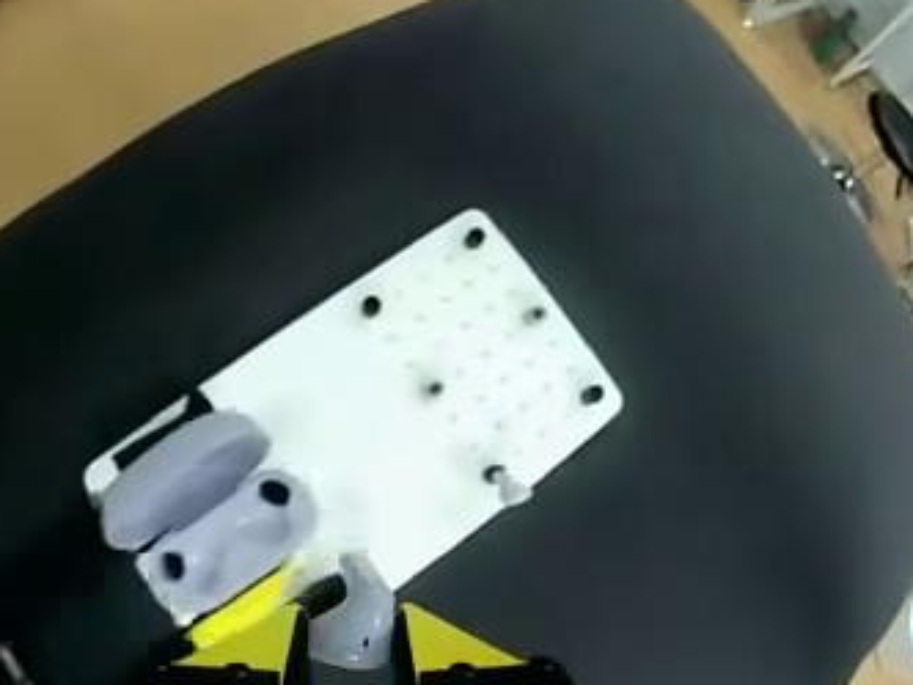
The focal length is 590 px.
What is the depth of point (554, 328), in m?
0.35
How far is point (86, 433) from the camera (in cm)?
32.3
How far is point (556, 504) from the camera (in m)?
0.34
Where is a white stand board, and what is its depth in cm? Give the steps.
Pixel: (441, 381)
Edge pixels: (333, 295), (481, 524)
Apparent size = √((481 - 333)² + (524 - 295)²) = 273 px
Actual size ≈ 15.9 cm
Depth = focal length · actual size / apparent size = 590 · 15.9 / 273 = 34.4 cm
